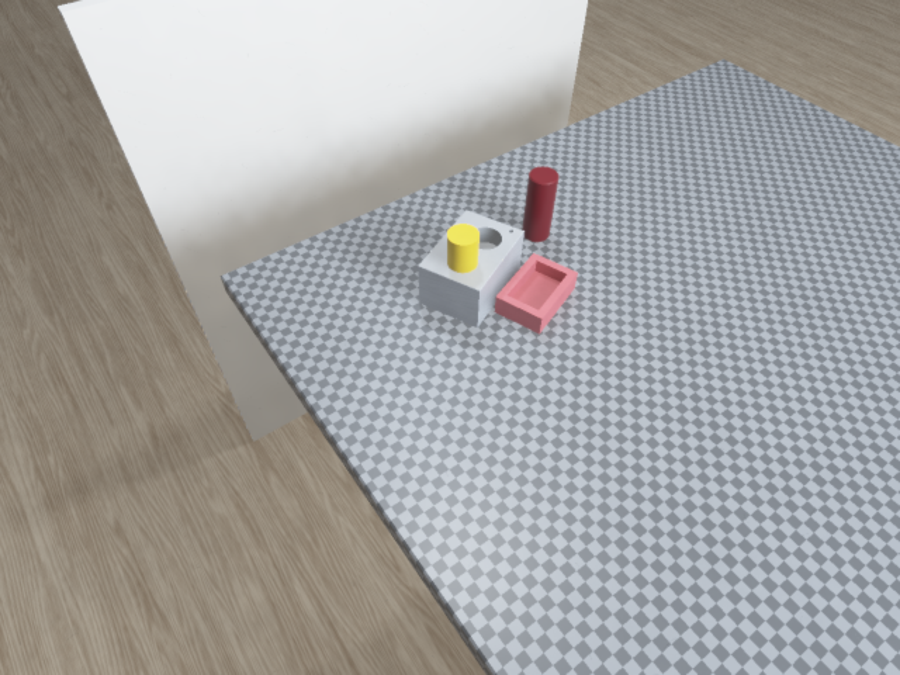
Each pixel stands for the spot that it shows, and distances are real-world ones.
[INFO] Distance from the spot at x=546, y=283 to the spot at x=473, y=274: 104 millimetres
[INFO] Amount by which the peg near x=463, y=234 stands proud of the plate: 38 millimetres
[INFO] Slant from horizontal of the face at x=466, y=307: 90°
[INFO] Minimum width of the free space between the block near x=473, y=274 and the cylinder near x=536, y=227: 48 millimetres
